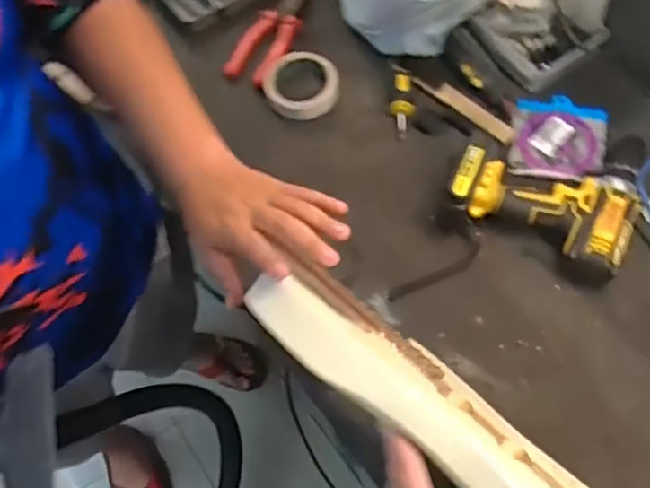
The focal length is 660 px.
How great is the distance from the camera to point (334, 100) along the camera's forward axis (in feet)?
2.907

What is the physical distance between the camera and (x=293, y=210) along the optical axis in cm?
53.9

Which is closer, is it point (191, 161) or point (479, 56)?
point (191, 161)

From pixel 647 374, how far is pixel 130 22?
62.3cm

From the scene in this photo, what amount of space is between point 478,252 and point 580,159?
185mm

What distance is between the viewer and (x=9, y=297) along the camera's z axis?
55.0cm

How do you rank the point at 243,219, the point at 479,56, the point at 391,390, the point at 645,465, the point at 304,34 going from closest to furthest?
1. the point at 391,390
2. the point at 243,219
3. the point at 645,465
4. the point at 479,56
5. the point at 304,34

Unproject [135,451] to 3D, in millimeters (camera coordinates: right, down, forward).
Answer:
(-398, 436, 1382)

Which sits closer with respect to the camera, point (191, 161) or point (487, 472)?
point (487, 472)

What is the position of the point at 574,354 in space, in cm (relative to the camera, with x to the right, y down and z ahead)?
(26.9, 12.0, 71.1)

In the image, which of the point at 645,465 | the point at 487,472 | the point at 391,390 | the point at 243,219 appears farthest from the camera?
the point at 645,465

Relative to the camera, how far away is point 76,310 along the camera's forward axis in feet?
2.162

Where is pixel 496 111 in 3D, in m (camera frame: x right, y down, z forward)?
(0.224, -0.174, 0.864)

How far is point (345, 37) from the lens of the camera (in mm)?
942

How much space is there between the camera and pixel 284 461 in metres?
1.456

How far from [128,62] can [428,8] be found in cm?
35.9

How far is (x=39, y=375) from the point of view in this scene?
0.418 metres

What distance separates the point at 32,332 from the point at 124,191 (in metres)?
0.207

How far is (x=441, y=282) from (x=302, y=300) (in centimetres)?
31.3

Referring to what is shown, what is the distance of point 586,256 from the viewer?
718mm

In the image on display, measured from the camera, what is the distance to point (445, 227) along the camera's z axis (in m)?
0.796

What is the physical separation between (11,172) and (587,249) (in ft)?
1.879

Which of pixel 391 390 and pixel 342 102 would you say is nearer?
pixel 391 390
